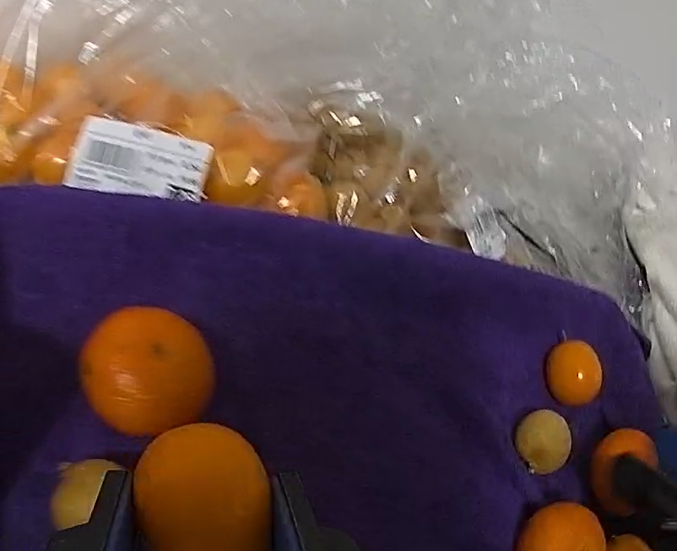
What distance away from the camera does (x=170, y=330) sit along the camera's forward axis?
148mm

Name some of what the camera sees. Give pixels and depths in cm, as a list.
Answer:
- oval orange fruit (202,512): 9.4 cm
- round orange (145,370): 13.8 cm
- purple cloth (337,308): 21.4 cm

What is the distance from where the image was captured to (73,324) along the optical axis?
0.160 meters

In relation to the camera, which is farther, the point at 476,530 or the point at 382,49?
the point at 382,49

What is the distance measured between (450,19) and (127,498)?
28.5cm

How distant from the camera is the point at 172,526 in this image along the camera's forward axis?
0.305ft

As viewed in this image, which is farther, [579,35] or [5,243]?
[579,35]

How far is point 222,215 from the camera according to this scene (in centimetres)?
18.6

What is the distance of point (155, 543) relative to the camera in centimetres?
9.5

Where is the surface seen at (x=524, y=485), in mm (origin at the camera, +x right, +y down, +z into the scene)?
(89, 88, 211)

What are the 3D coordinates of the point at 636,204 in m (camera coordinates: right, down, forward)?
(0.254, -0.067, 0.383)

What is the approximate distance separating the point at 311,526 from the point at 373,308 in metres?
0.138

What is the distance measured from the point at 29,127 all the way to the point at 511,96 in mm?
258

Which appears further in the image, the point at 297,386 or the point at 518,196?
the point at 518,196

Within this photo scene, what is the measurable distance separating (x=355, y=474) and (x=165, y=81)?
18.9 cm

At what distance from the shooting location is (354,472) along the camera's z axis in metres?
0.178

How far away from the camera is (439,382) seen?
0.733ft

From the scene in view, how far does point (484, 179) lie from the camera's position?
0.268 m
